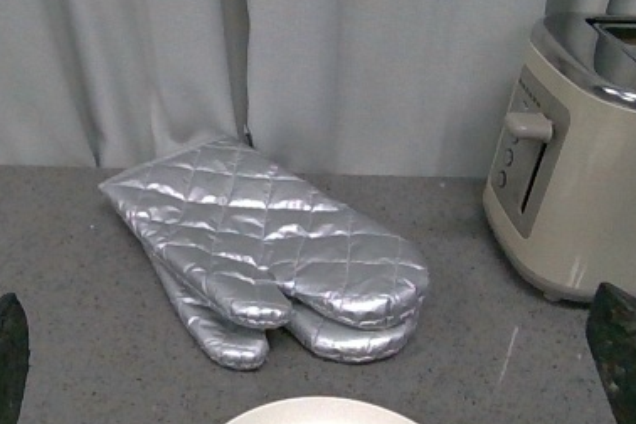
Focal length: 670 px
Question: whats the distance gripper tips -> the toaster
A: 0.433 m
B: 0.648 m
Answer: A: 0.433 m

